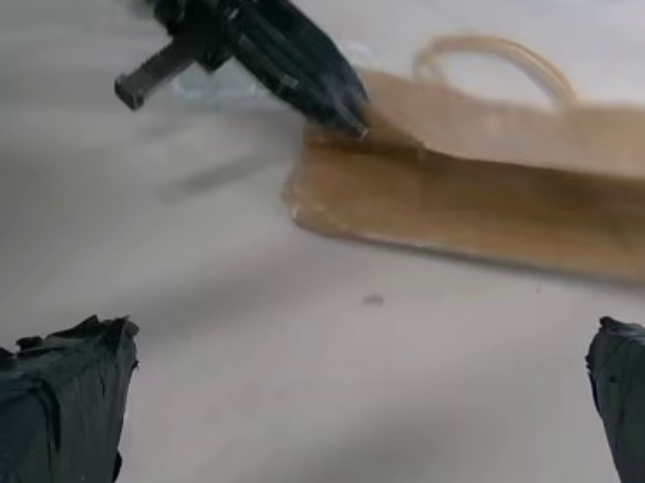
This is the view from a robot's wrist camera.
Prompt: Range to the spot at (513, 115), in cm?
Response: 36.5

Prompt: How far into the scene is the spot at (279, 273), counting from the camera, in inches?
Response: 10.4

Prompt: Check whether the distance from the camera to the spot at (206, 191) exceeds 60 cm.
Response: no

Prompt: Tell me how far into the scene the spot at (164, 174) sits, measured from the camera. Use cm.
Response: 29.6

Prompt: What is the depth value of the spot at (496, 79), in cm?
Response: 39.7

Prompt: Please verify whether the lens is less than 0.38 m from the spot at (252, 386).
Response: yes

